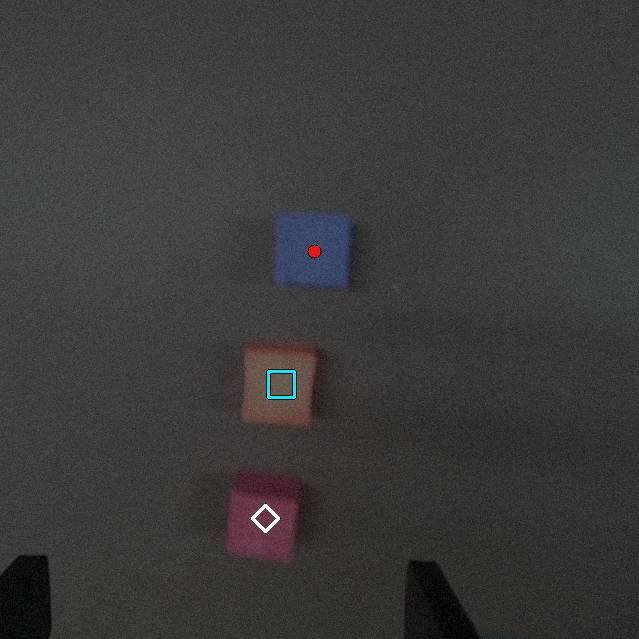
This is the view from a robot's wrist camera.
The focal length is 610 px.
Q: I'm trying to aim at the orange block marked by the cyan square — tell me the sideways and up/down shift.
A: Right: 0.022m, up: 0.014m.
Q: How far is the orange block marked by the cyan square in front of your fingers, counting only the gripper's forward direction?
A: 0.373m.
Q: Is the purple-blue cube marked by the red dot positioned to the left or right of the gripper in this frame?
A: Right.
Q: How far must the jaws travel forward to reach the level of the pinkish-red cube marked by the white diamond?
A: 0.378m.
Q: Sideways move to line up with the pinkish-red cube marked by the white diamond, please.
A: Right: 0.009m.
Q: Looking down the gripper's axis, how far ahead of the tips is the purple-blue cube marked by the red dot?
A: 0.352m.
